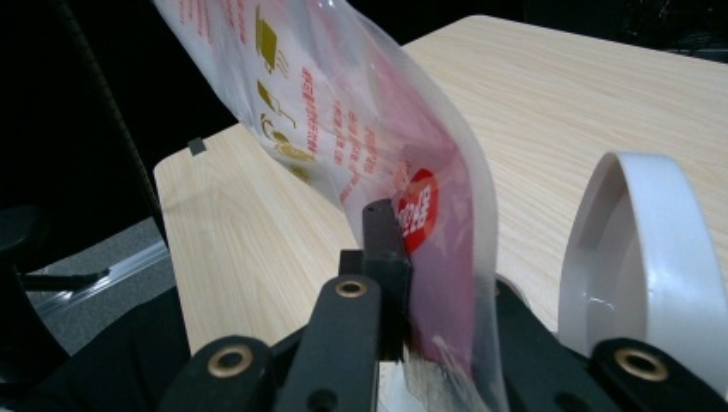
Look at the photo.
How far away does pixel x=328, y=263 sit from the point where this was shot? I need it in centimetres. Tell me briefly. Looks like 32.2 centimetres.
How far away from the viewer does pixel x=52, y=275 sit? I need it in centimetres. Answer in a sentence. I'd say 133.6 centimetres.
How far would I have to move to get from pixel x=704, y=280 to pixel x=531, y=260 in a straight line? I need it in centimetres. Answer in a sentence. The distance is about 22.6 centimetres.
Of pixel x=279, y=248 and pixel x=292, y=83, which lies nearer to the camera? Tell me briefly. pixel x=292, y=83
What's the range from the camera to pixel x=531, y=260? I need it in centimetres. Answer in a sentence. That's 28.1 centimetres.
